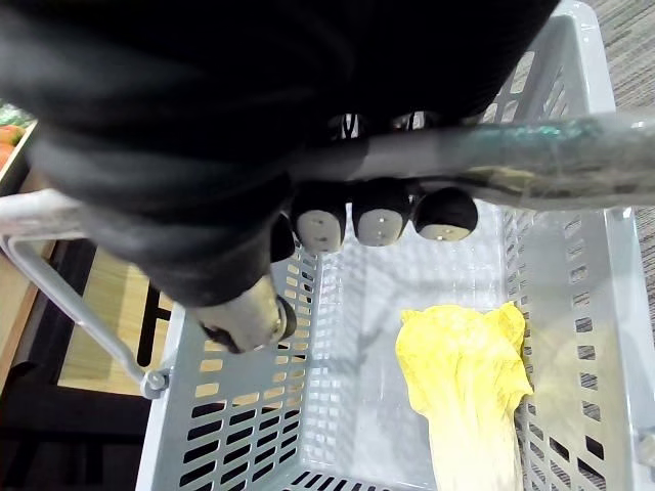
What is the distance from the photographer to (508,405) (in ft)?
0.787

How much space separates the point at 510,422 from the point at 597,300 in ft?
0.458

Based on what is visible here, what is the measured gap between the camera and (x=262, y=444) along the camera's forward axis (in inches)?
10.91

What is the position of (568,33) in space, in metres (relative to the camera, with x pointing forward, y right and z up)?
(0.171, 0.141, 0.127)

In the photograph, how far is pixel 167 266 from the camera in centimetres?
6.2

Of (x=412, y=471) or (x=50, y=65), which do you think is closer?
(x=50, y=65)

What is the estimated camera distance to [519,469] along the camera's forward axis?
232 millimetres

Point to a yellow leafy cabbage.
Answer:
[465,377]

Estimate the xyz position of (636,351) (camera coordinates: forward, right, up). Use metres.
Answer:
(0.126, 0.132, -0.039)

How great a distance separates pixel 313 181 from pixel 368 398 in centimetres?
29.3

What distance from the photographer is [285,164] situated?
63 mm

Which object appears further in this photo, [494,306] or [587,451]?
[494,306]

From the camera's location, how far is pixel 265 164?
0.193 feet

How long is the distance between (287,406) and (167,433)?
142 mm

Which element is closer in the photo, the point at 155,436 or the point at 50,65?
the point at 50,65

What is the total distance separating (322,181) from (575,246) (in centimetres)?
16.0

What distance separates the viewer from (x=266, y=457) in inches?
11.00

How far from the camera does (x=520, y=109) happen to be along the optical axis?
234mm
